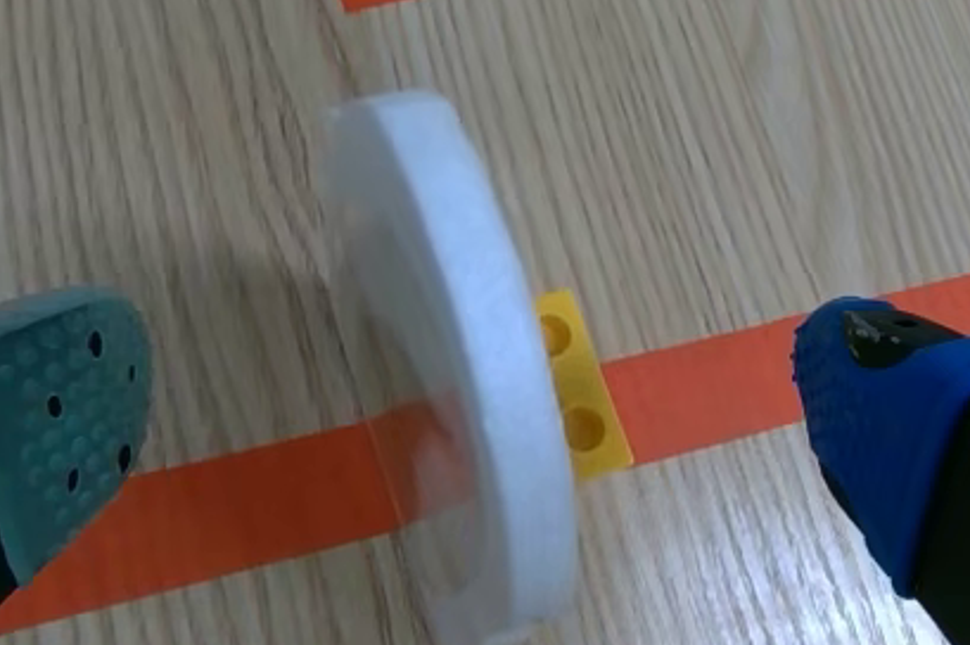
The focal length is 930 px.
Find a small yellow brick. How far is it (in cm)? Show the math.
Pixel: (582, 399)
Opposite edges: (547, 292), (606, 470)
Size in the image = √((606 - 547)² + (470 - 292)²) = 188 px
Physical size ≈ 3.1 cm
Depth = focal length × physical size / size in the image = 930 × 3.1 / 188 = 15.3 cm
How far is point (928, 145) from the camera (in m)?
0.20
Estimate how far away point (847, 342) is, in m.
0.11
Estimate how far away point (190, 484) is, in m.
0.16
